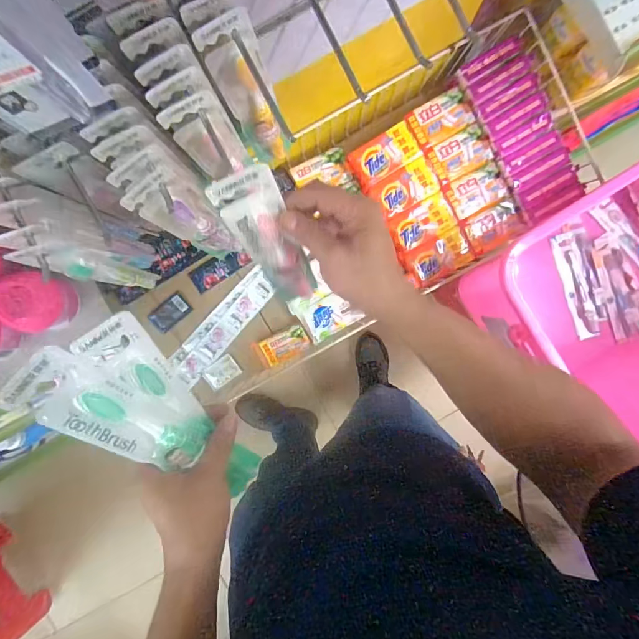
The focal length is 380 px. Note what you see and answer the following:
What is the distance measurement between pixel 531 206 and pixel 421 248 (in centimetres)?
19.6

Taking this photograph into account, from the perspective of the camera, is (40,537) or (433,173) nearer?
(433,173)

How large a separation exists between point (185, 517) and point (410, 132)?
64.4 centimetres

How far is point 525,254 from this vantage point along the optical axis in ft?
2.88

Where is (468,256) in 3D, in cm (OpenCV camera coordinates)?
(26.6, -11.2, 68.3)

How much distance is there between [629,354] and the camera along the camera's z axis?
86.7cm

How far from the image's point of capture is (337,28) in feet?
2.17

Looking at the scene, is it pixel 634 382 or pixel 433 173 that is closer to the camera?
pixel 433 173

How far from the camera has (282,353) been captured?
725 mm

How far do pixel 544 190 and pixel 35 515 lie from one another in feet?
7.51

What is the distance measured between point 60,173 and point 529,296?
911 millimetres

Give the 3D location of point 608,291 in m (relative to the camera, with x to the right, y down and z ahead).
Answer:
(0.616, -0.060, 0.817)

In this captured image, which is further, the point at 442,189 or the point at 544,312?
the point at 544,312

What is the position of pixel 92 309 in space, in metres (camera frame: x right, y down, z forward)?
(-0.298, -0.013, 0.503)

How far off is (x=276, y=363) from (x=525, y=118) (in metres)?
0.60

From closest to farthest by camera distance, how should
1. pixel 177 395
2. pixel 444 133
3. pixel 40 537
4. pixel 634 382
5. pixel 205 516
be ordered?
1. pixel 205 516
2. pixel 444 133
3. pixel 177 395
4. pixel 634 382
5. pixel 40 537

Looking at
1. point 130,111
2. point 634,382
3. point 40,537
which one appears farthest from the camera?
point 40,537

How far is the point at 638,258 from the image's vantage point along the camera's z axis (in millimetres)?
803

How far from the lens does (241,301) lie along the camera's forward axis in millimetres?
731

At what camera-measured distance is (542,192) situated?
642 mm

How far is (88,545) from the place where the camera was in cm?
165.4

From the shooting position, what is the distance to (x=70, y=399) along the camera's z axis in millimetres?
260

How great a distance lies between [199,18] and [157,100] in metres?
0.07
